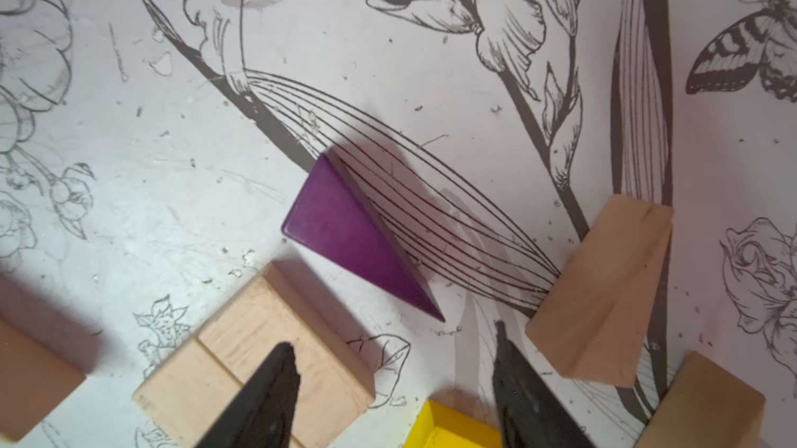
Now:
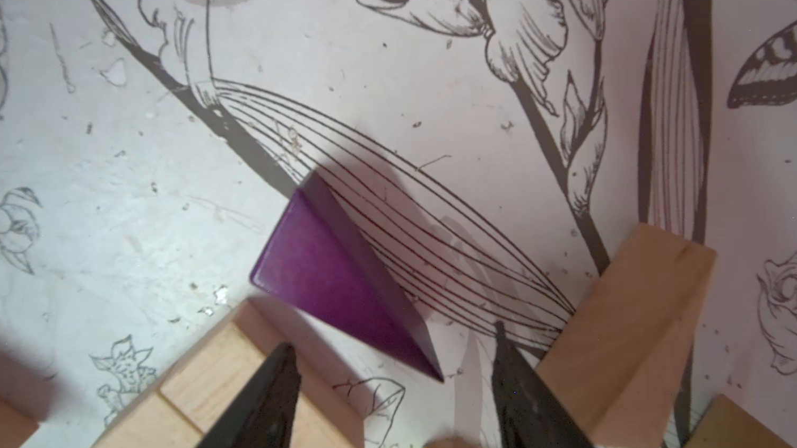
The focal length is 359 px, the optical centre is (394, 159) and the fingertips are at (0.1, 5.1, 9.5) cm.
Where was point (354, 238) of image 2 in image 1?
[367, 204]
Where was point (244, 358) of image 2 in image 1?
[272, 308]
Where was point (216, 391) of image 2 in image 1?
[247, 338]
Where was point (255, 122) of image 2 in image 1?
[280, 106]
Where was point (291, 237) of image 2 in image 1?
[316, 194]
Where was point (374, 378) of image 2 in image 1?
[383, 334]
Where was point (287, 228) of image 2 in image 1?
[312, 185]
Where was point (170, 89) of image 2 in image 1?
[208, 78]
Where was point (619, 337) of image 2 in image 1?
[595, 289]
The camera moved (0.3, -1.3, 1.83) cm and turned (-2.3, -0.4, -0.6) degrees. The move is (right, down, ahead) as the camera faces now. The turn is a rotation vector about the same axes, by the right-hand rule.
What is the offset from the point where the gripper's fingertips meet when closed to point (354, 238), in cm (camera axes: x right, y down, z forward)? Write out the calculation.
Same point in image 1: (367, 204)
Lens distortion: small
Corrected for the turn = (367, 204) rotated by (2.3, 0.4, 0.6) degrees = (369, 189)
Shift in y = 189 - 238 = -49 px
Pixels from centre = 189 - 159 = 30 px
Depth = (focal length * move down - pixels from centre * move ahead) / shift = (359 * (-1.3) - 30 * 1.83) / (-49) = (-466.7 - 54.9) / (-49) = -521.6 / (-49) = 10.6 cm
Right of the camera ~ -1.2 cm
Down from the camera ~ 2.2 cm
Offset = (right, down, depth) - fingertips = (-1.2, 2.2, 10.6) - (0.1, 5.1, 9.5) = (-1.3, -2.9, 1.1) cm
Would the fingertips close on that exact spot? no
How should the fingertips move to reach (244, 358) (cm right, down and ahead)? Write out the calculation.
Same point in image 1: (272, 308)
Lens distortion: small
Corrected for the turn = (272, 308) rotated by (2.3, 0.4, 0.6) degrees = (275, 290)
Shift in y = 290 - 358 = -68 px
Pixels from centre = 290 - 159 = 131 px
Depth = (focal length * move down - pixels from centre * move ahead) / shift = (359 * (-1.3) - 131 * 1.83) / (-68) = (-466.7 - 239.73) / (-68) = -706.43 / (-68) = 10.4 cm
Right of the camera ~ -4.4 cm
Down from the camera ~ 5.4 cm
Offset = (right, down, depth) - fingertips = (-4.4, 5.4, 10.4) - (0.1, 5.1, 9.5) = (-4.5, 0.3, 0.9) cm
Would the fingertips close on that exact spot? maybe
